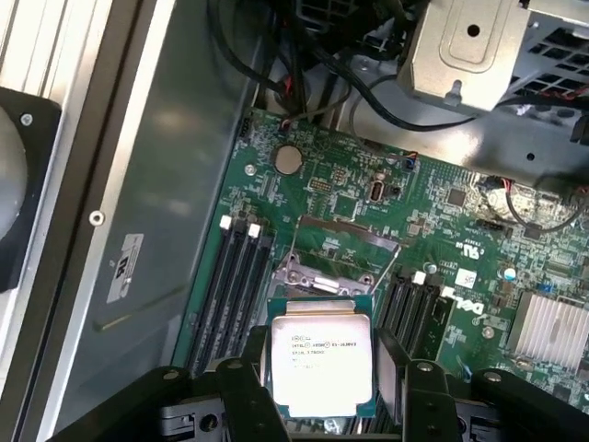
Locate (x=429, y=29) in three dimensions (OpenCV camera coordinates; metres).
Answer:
(0.066, -0.096, 0.175)

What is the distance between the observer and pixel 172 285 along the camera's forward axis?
8.87 inches

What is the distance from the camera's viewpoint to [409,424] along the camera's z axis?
0.077 meters

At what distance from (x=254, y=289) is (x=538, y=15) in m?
0.226

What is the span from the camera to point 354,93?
0.274 meters

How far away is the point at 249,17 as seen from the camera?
0.220 m

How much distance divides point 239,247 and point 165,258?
6.9 centimetres

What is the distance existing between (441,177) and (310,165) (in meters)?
0.094

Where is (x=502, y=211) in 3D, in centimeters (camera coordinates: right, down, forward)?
(14.8, -1.0, 25.5)

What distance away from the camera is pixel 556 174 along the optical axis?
0.267 meters

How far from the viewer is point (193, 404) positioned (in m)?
0.096

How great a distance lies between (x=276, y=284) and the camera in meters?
0.260

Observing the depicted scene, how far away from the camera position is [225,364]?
109 mm

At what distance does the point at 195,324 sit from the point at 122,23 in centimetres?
20.2

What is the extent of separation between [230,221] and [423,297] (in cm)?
14.4

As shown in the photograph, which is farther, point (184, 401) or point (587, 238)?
point (587, 238)

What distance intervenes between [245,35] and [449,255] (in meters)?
0.201

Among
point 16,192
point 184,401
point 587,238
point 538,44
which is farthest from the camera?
point 16,192

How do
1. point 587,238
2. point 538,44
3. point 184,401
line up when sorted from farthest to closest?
1. point 587,238
2. point 538,44
3. point 184,401

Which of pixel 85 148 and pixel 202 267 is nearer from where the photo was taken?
pixel 85 148

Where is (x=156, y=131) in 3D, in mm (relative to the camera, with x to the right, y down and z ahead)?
(-55, -37, 144)

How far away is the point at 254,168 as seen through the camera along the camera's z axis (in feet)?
0.857

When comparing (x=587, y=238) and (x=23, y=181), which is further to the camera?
(x=23, y=181)
